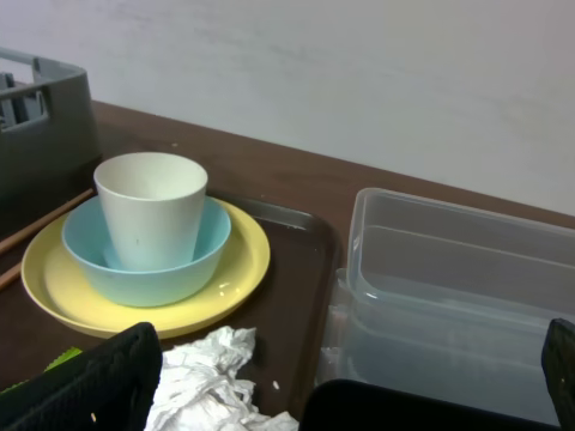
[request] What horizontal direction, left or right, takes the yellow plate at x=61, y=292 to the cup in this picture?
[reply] right
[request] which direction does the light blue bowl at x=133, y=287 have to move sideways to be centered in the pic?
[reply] right
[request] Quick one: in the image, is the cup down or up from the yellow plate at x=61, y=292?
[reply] up
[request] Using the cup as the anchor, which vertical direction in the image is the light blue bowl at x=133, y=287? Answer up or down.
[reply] down
